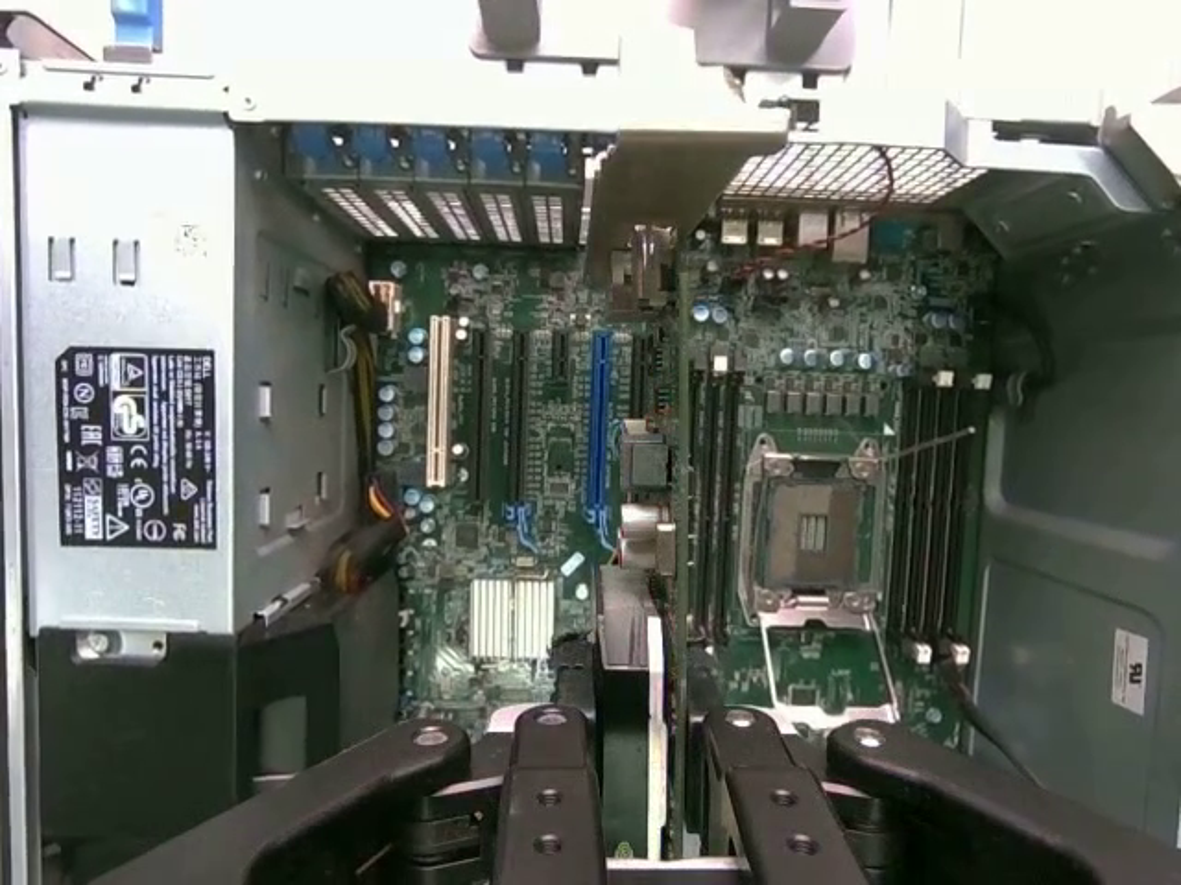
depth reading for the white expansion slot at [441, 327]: 14 in.
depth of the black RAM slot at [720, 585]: 15 in.
